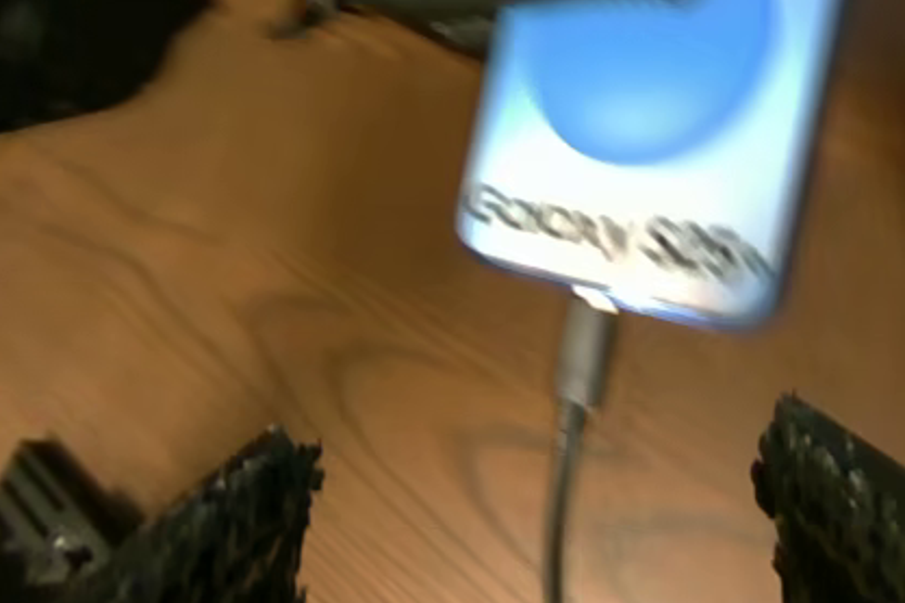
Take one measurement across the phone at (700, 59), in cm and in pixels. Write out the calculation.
True size ~ 7.2 cm
Edges: (503, 16), (825, 86)
Size in the image = sqrt((825 - 503)**2 + (86 - 16)**2) = 330 px
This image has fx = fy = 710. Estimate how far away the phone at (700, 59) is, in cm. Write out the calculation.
Distance = focal length * true size / size in the image = 710 * 7.2 / 330 = 15.5 cm
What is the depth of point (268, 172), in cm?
55.3
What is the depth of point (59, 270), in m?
0.641
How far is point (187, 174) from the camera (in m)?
0.603
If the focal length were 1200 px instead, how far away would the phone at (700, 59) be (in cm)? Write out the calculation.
Distance = focal length * true size / size in the image = 1200 * 7.2 / 330 = 26.2 cm
